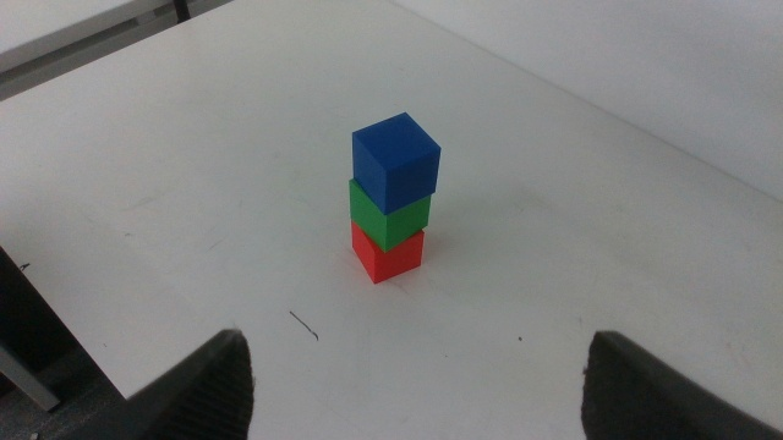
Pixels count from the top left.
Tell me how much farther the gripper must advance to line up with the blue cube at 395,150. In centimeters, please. 29
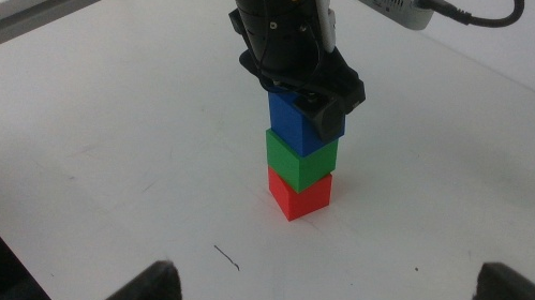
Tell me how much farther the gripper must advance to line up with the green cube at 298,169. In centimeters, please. 31
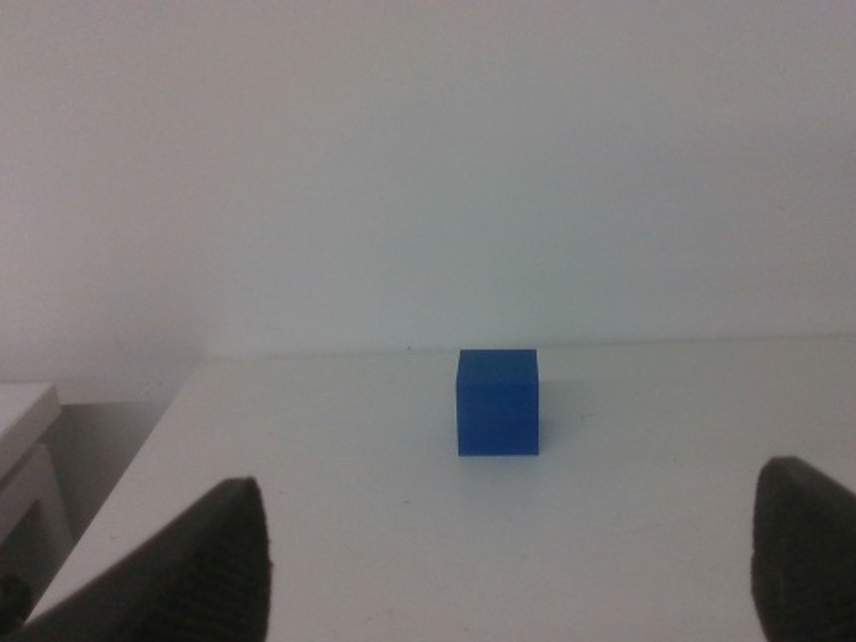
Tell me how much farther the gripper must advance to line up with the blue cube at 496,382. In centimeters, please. 34
